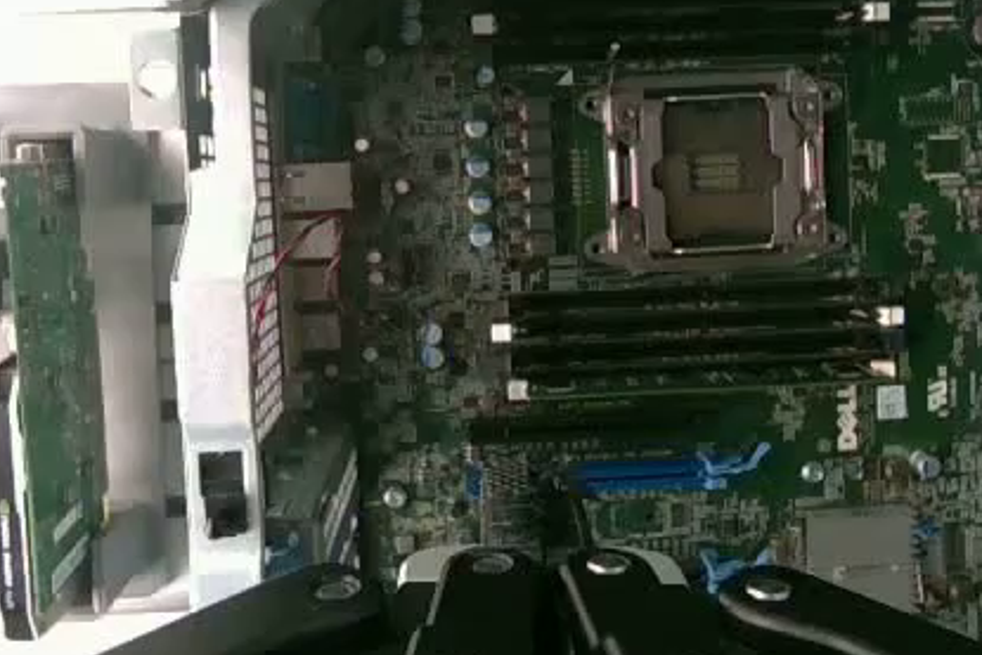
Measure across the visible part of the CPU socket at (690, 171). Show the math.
Real span ≈ 8.3 cm
Edges: (608, 176), (823, 165)
Apparent span = √((823 − 608)² + (176 − 165)²) = 215 px
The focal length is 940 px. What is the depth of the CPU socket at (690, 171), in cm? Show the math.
Distance = focal length × real span ÷ apparent span = 940 × 8.3 ÷ 215 = 36.3 cm
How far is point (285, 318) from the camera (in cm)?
32.8
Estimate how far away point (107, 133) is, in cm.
34.6
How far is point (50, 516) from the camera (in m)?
0.307
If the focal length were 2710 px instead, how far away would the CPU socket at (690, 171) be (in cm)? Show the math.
Distance = focal length × real span ÷ apparent span = 2710 × 8.3 ÷ 215 = 104.6 cm
